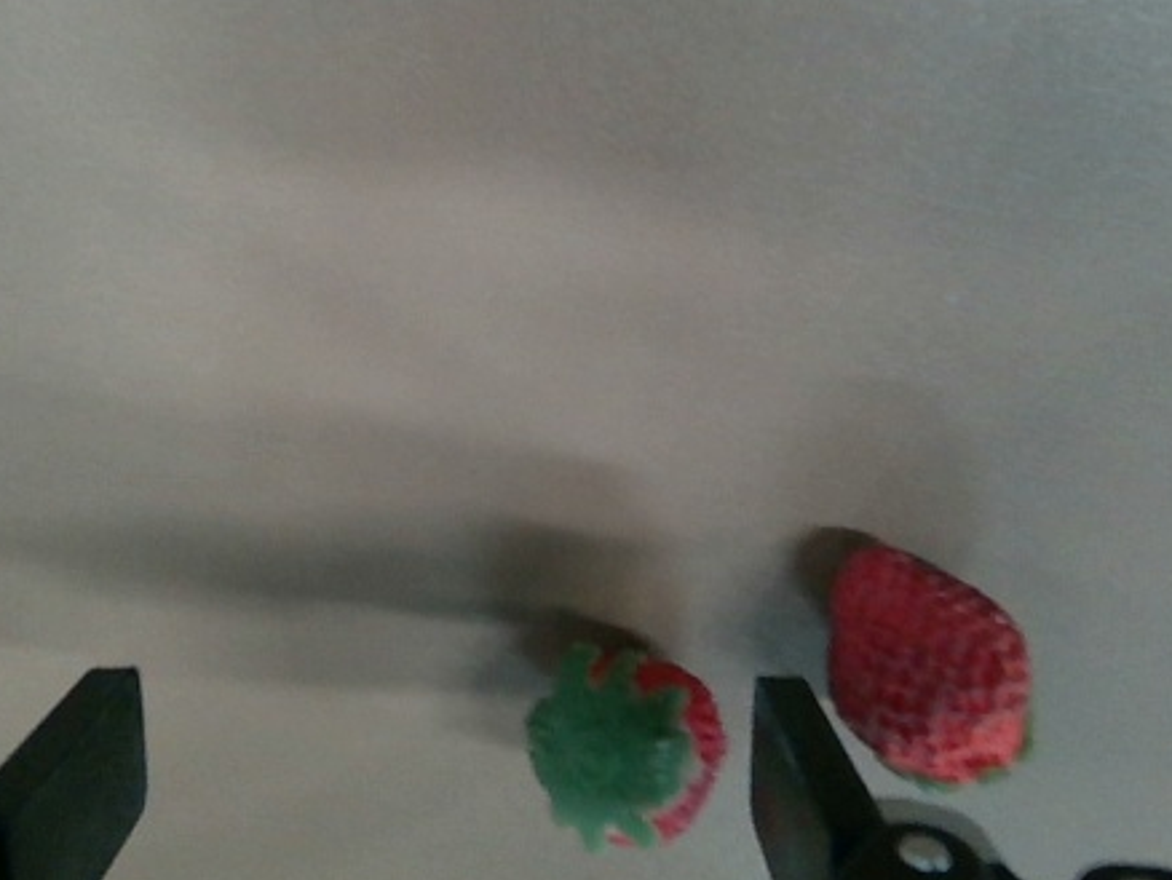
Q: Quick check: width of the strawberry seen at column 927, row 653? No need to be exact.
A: 29 mm
